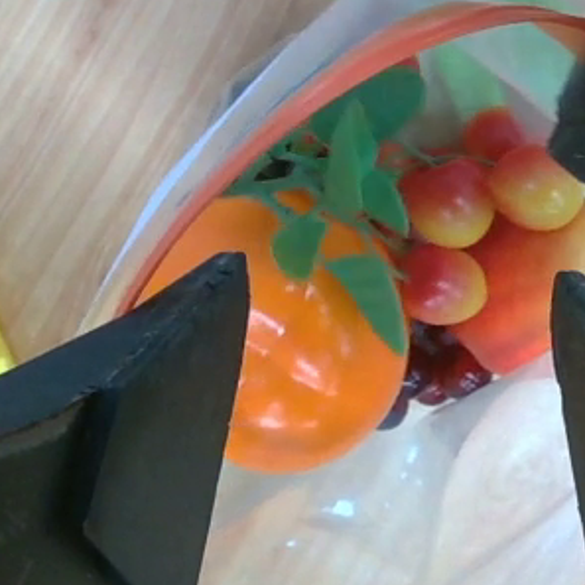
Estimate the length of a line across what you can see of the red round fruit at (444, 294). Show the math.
Actual size ≈ 2.1 cm
Edge pixels: (444, 249), (444, 324)
Size in the image = 324 − 249 = 75 px
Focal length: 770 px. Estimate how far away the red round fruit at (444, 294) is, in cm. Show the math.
Depth = focal length × actual size ÷ size in the image = 770 × 2.1 ÷ 75 = 21.6 cm
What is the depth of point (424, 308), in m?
0.216
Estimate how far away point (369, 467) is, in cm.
34.7
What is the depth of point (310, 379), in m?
0.190
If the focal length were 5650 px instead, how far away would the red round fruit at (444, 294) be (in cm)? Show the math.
Depth = focal length × actual size ÷ size in the image = 5650 × 2.1 ÷ 75 = 158.2 cm
